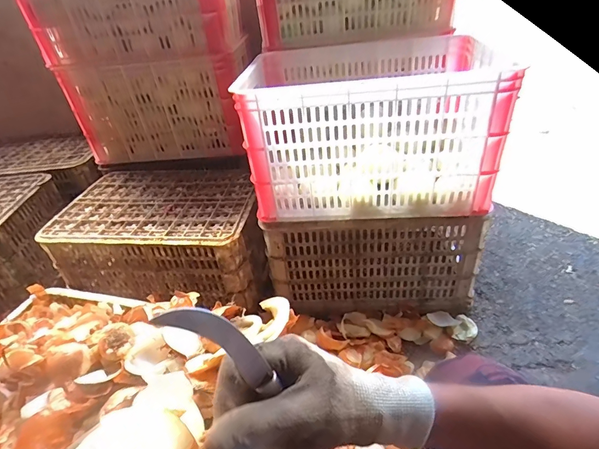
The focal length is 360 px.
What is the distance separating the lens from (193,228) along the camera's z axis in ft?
2.792

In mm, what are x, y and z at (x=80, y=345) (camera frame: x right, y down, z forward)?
(-315, 175, 519)

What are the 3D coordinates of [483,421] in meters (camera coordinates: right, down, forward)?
(0.134, 0.144, 0.262)

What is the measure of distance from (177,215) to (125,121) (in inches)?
15.51

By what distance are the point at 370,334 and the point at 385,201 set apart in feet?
1.084

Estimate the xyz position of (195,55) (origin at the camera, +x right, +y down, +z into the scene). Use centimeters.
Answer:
(-27.5, -44.7, 95.0)

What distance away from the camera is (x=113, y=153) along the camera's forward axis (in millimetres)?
1148

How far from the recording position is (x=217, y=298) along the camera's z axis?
0.913 meters

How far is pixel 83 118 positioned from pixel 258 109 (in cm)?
73.4

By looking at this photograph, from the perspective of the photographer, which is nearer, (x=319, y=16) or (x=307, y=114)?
(x=307, y=114)

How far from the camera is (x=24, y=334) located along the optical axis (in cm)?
56.9

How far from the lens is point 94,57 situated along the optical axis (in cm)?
96.0

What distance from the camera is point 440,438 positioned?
0.879ft

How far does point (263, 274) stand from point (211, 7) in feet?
2.225

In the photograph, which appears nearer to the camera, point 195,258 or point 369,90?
point 369,90

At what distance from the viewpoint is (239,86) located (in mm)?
681

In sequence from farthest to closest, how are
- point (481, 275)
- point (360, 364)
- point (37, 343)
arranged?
point (481, 275) > point (360, 364) > point (37, 343)

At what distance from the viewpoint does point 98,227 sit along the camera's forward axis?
890 millimetres

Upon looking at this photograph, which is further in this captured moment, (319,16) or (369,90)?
(319,16)

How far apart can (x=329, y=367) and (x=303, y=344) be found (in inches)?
0.91

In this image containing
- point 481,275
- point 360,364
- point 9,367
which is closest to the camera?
point 9,367

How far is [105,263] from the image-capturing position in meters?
0.901

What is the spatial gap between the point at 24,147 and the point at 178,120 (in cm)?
75.7
